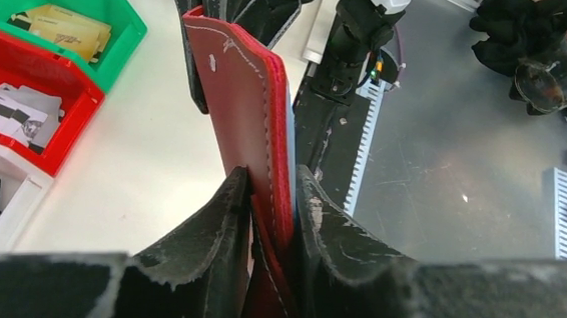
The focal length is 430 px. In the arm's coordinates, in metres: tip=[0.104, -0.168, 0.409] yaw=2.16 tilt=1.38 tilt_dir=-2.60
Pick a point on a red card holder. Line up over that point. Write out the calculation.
Red card holder: pixel (258, 69)
Where the gripper would land: (181, 295)
Gap right in the image ≈ -0.014 m, after correcting for the viewing angle (in raw pixels, the point is right of the landing spot)
Gap up in the image ≈ 0.011 m
Image right, in the arm's axes = (cos(yaw), sin(yaw)) = (cos(2.16), sin(2.16)) = (-0.556, 0.831)
Image up, in the arm's axes = (-sin(yaw), cos(yaw)) = (-0.831, -0.556)
Move = gap right · image right + gap up · image up = -0.014 · (-0.556, 0.831) + 0.011 · (-0.831, -0.556) = (-0.001, -0.018) m
Goal = tip + move = (0.104, -0.168) + (-0.001, -0.018) = (0.103, -0.186) m
Length of the move = √((-0.001)² + (-0.018)²) = 0.018 m
Lined up before moving (within 0.02 m)? 0.018 < 0.02, so yes
